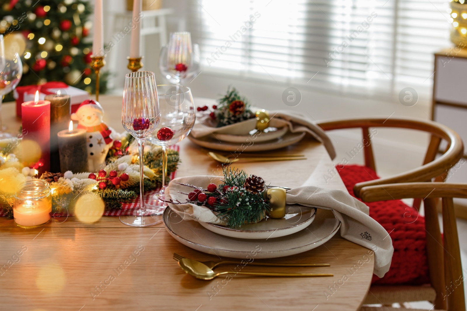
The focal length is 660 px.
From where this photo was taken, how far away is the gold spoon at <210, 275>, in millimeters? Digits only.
898
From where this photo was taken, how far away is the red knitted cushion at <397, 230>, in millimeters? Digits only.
1288
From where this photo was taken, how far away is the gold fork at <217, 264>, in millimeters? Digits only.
921
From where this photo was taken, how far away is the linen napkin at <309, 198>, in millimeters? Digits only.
993
